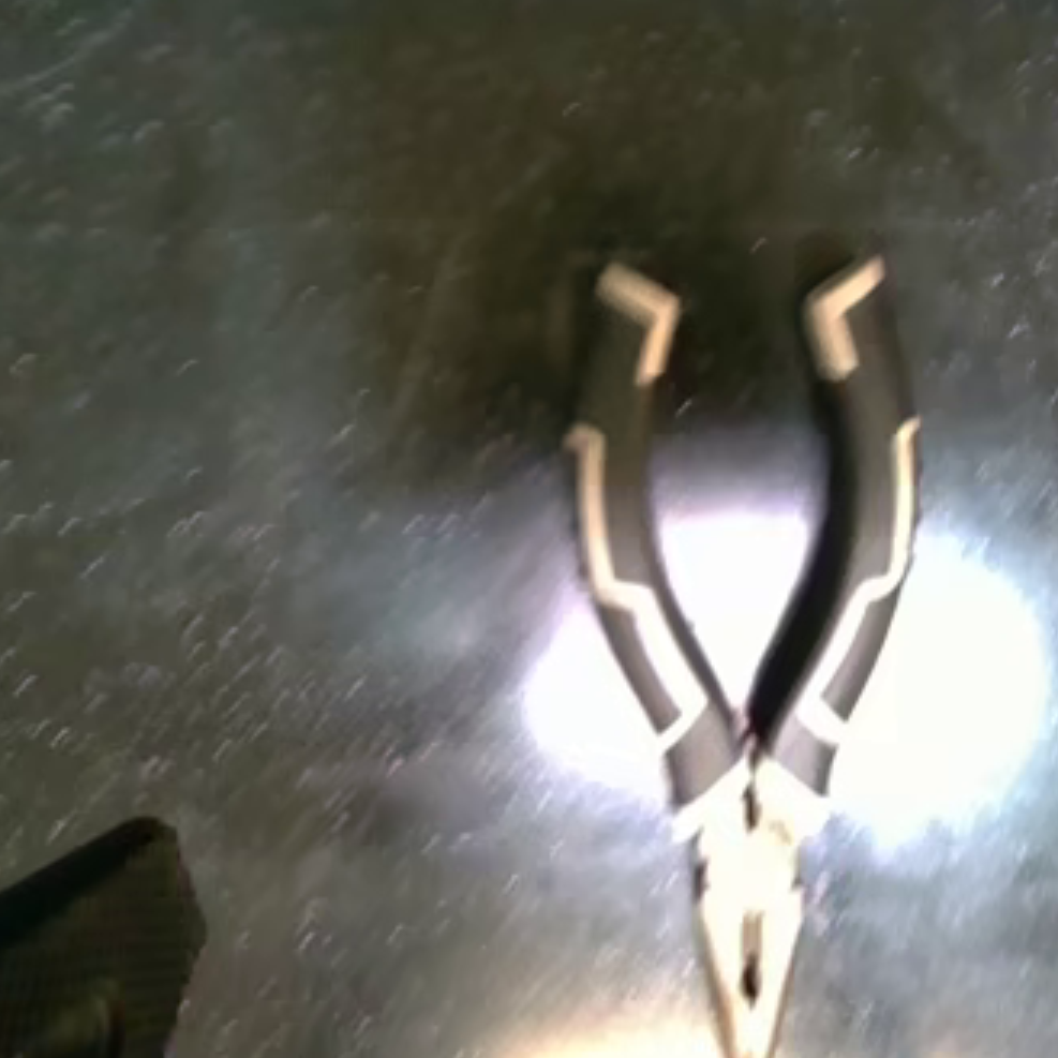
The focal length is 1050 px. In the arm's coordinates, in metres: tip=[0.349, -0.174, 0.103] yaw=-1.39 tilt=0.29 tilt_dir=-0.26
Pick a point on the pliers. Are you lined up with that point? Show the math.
Pliers: pixel (744, 789)
Spot straight below the gripper: (642, 626)
Offset right in the image ≈ 0.018 m
Offset up in the image ≈ -0.034 m
Image right, in the arm's axes = (cos(yaw), sin(yaw)) = (cos(-1.39), sin(-1.39)) = (0.180, -0.984)
Image up, in the arm's axes = (-sin(yaw), cos(yaw)) = (0.984, 0.180)
Move = offset right × image right + offset up × image up = 0.018 × (0.180, -0.984) + (-0.034) × (0.984, 0.180) = (-0.030, -0.024) m
Target = tip + move = (0.349, -0.174) + (-0.030, -0.024) = (0.319, -0.198) m
Length of the move = √((-0.030)² + (-0.024)²) = 0.038 m
Lined up (within 0.02 m)? 0.038 ≥ 0.02, so no
